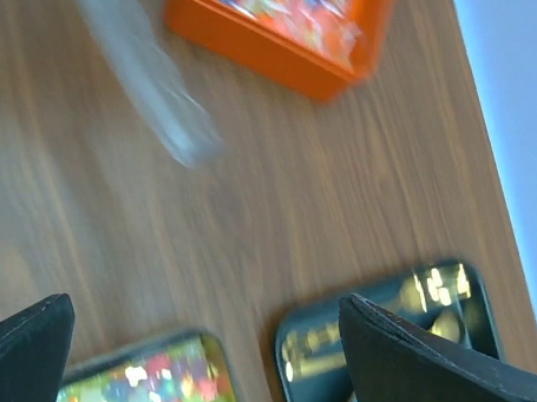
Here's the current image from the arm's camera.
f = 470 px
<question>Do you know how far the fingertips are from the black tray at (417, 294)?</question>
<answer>The gap is 36.6 centimetres.</answer>
